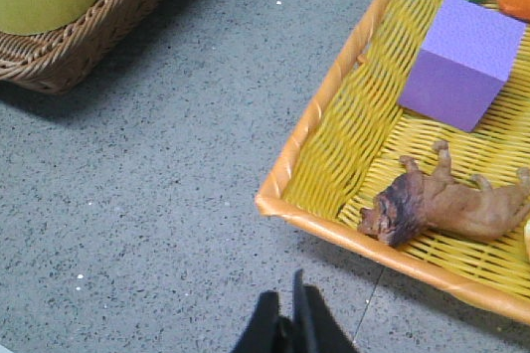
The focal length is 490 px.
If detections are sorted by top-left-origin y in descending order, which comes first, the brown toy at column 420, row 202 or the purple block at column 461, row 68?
the brown toy
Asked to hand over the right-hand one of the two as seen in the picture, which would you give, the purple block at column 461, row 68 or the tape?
the purple block
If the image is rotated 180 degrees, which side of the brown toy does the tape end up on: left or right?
right
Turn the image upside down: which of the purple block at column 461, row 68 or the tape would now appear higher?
the purple block
